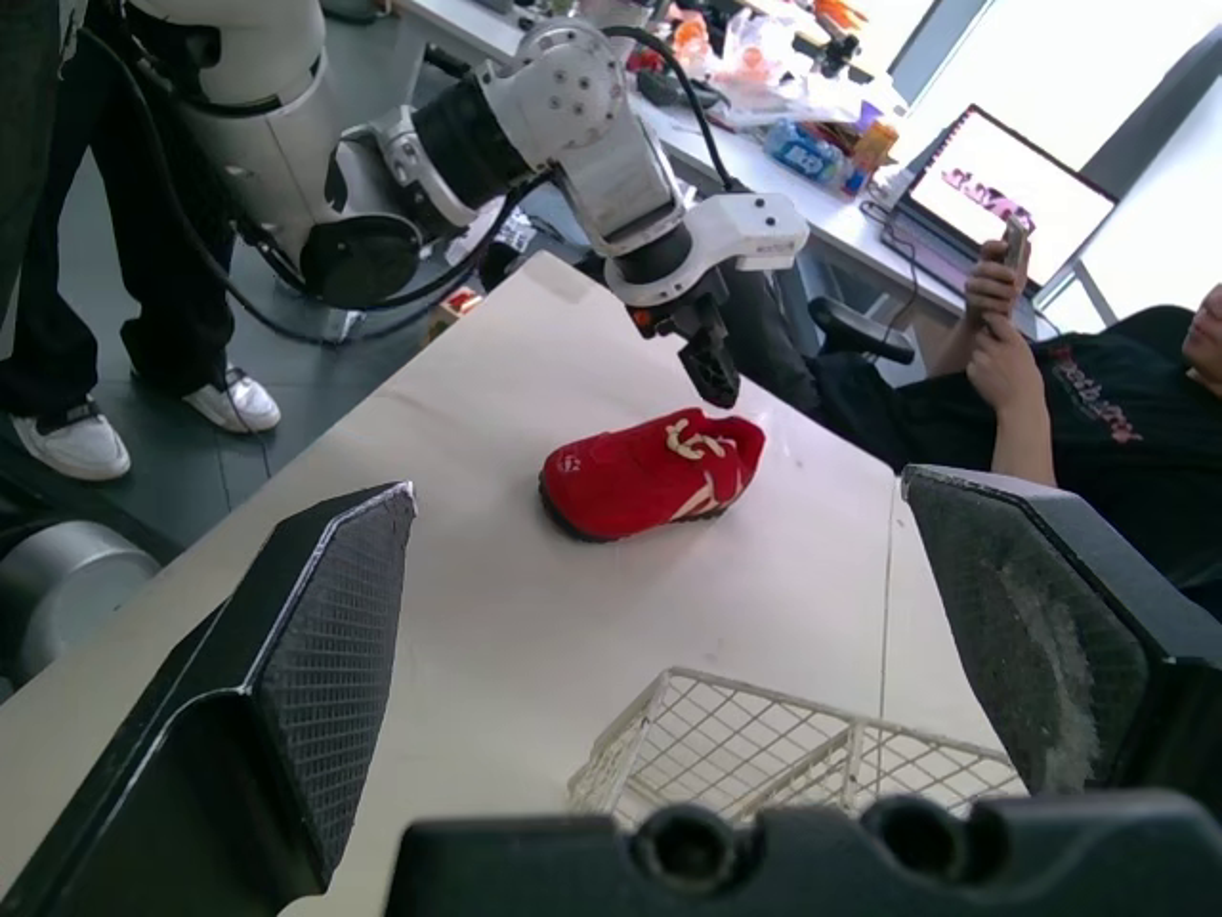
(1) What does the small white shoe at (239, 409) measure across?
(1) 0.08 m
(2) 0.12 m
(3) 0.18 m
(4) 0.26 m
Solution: 2
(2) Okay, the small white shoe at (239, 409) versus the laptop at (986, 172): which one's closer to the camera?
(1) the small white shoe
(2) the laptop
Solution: 1
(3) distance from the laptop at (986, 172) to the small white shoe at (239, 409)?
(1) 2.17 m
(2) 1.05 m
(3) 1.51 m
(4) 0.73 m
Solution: 3
